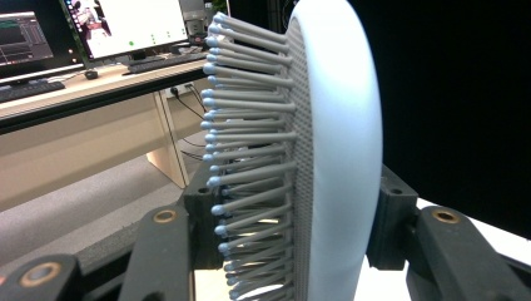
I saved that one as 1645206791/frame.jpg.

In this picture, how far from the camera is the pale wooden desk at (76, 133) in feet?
4 ft
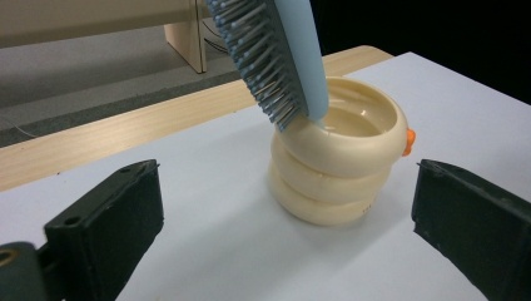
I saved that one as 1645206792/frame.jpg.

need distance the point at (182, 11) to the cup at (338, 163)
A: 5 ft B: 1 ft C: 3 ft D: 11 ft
A
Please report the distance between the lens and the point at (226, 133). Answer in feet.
1 ft
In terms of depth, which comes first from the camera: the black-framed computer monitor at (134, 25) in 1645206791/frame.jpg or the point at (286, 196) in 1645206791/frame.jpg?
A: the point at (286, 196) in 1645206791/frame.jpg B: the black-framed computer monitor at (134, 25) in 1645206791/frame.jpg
A
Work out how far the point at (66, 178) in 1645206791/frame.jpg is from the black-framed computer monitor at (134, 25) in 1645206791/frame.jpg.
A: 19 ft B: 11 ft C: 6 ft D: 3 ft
D
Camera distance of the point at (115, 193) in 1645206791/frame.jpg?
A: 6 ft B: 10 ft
A
